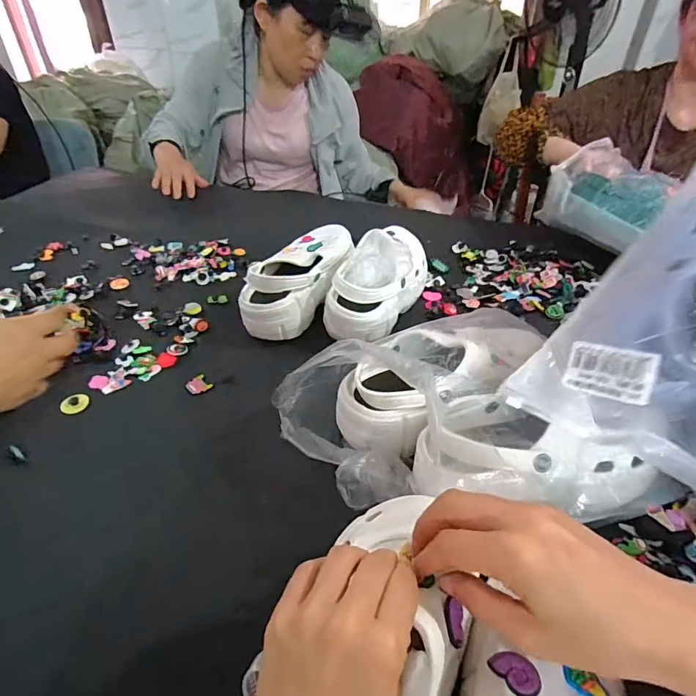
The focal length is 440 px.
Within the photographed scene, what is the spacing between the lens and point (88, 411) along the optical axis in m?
0.523

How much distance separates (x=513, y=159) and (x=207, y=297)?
70.1 centimetres

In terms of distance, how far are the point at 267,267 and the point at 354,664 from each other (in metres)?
0.533

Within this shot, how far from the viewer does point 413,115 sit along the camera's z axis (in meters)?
2.159

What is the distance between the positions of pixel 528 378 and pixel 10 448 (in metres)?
0.517

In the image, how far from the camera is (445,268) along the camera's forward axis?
0.772 meters

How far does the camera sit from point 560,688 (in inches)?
9.85

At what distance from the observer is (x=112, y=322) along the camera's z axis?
649 mm

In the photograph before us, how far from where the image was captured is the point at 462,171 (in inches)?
96.58

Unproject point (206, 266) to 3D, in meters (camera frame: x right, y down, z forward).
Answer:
(-0.247, -0.143, 0.771)

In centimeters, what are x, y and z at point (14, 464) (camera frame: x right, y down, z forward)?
(-34.5, 12.0, 45.6)

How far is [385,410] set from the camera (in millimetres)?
437

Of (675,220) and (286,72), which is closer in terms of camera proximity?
(675,220)

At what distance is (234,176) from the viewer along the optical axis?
124.4 centimetres

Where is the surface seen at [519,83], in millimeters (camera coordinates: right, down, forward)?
(851, -1314, 2198)

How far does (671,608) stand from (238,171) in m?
1.264

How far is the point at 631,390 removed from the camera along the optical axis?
331 millimetres

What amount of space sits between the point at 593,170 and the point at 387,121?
1659mm

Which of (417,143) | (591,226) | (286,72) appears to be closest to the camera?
(591,226)

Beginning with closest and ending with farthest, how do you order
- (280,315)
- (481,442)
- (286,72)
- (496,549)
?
(496,549) → (481,442) → (280,315) → (286,72)

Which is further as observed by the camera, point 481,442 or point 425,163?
point 425,163

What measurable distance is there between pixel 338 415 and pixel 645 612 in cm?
30.4
